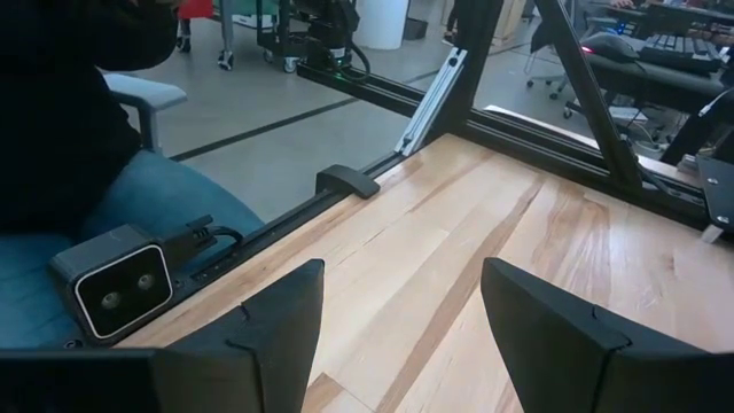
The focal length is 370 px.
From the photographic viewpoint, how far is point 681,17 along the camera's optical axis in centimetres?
262.1

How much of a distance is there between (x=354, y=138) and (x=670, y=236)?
2077 mm

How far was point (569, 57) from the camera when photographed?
0.401m

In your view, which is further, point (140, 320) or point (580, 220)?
point (580, 220)

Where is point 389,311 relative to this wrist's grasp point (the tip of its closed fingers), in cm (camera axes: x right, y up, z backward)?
(0.4, -5.1, -14.1)

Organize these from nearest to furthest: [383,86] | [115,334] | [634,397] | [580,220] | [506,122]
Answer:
[634,397] < [115,334] < [580,220] < [506,122] < [383,86]

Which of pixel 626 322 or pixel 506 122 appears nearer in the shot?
pixel 626 322

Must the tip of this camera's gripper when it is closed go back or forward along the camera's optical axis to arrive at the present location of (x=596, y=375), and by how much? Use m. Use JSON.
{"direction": "back", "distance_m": 0.048}

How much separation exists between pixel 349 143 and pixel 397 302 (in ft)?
6.846

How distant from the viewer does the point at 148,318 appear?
0.213 metres

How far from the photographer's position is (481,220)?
1.161 feet

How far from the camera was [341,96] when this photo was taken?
293.4 cm

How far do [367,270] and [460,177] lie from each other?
0.192 meters

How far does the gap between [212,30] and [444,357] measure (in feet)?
14.903

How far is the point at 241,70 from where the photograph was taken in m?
3.122

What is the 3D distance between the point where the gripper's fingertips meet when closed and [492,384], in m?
0.151

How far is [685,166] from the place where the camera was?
500mm

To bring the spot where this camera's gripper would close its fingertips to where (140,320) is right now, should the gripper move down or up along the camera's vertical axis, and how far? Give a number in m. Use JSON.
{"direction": "down", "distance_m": 0.045}

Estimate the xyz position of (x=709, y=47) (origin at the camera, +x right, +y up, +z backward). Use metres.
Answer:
(0.792, 0.371, -0.857)

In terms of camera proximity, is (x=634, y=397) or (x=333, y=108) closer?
(x=634, y=397)

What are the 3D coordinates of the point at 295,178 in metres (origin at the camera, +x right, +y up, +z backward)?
(-0.366, 0.149, -1.885)

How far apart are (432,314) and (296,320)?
191 millimetres

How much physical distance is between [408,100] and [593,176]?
0.265 m

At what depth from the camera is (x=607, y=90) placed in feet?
2.697

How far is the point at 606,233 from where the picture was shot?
0.365 metres

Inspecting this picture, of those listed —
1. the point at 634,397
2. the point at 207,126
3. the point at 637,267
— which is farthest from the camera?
the point at 207,126

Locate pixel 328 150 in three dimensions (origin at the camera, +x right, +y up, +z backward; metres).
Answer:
(-0.228, 0.331, -2.166)
